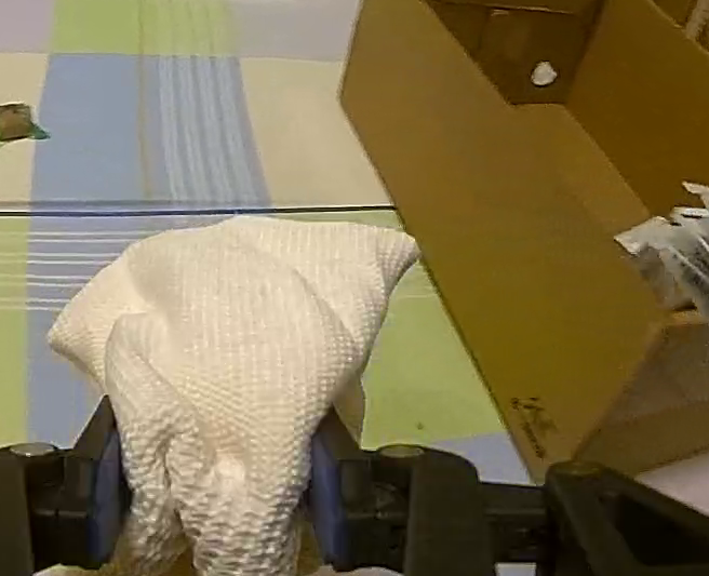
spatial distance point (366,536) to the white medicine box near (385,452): White medicine box not found.
true distance point (337,510) to the box near (470,172): 0.342 meters.
bunched white cloth position in the image: (243,356)
which nearer point (53,145) or point (282,29): Point (53,145).
